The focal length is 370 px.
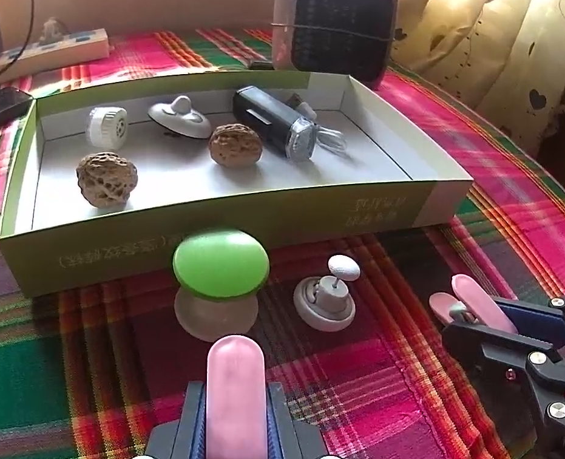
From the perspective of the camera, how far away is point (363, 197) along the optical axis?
17.2 cm

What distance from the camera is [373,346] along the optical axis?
14.7cm

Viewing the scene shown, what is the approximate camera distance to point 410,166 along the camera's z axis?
0.249 meters

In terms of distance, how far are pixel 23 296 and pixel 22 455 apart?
0.233 ft

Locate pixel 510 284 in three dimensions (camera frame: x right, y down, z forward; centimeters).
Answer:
(14.2, 2.7, 19.8)

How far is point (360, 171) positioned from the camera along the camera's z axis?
0.800 ft

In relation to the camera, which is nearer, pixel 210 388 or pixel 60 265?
pixel 210 388

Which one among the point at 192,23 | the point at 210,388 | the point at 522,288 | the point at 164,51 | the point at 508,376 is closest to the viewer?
the point at 210,388

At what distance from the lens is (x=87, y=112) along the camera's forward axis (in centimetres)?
22.2

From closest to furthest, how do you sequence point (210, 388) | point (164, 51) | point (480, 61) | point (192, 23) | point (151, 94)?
point (210, 388), point (151, 94), point (164, 51), point (192, 23), point (480, 61)

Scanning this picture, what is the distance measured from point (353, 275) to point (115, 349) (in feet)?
0.306

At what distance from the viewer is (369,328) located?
0.506ft

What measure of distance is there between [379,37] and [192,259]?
0.309 metres

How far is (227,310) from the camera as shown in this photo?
137 mm

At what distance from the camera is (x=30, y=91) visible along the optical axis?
0.292 metres

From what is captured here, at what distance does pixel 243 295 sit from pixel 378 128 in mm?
203

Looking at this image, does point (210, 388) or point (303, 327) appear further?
point (303, 327)

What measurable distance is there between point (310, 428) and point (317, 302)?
2.23 inches

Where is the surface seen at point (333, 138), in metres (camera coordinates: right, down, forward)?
(0.036, -0.063, 0.252)

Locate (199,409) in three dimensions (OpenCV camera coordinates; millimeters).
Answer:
(-23, 50, 94)

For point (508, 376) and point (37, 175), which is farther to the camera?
point (37, 175)

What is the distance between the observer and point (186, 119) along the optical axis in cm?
21.9

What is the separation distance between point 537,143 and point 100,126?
984mm
